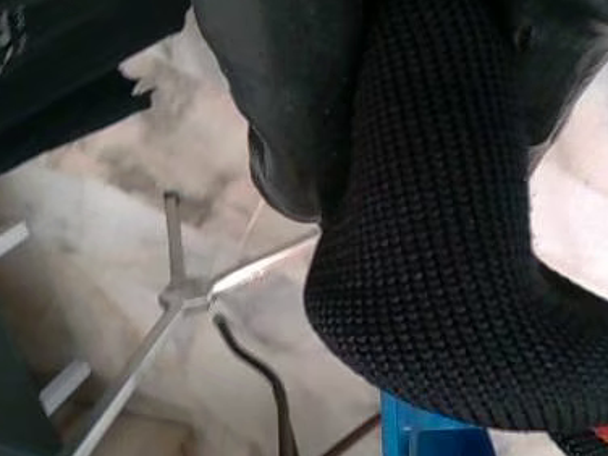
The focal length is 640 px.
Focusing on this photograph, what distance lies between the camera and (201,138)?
108.2cm

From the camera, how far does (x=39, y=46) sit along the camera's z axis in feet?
2.056

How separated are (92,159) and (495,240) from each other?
48.20 inches

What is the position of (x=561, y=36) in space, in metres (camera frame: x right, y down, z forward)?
(0.024, -0.018, 0.059)

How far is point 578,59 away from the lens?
0.062 metres

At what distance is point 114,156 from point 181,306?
0.411m

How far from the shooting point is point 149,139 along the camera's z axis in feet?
3.706

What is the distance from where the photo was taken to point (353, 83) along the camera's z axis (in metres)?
0.062

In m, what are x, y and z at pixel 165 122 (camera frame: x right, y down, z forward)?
(-0.227, -0.174, 1.099)

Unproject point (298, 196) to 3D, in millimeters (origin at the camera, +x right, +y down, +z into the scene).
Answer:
(-1, -4, 75)

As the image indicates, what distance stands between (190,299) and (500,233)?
34.08 inches

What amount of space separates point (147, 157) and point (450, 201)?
44.68 inches

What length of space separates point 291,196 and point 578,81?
3.4cm

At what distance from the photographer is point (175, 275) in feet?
3.102

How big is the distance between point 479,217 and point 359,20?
2.0cm

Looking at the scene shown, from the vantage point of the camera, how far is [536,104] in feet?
0.217

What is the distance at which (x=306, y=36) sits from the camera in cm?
5.7

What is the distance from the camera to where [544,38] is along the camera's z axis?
5.9cm
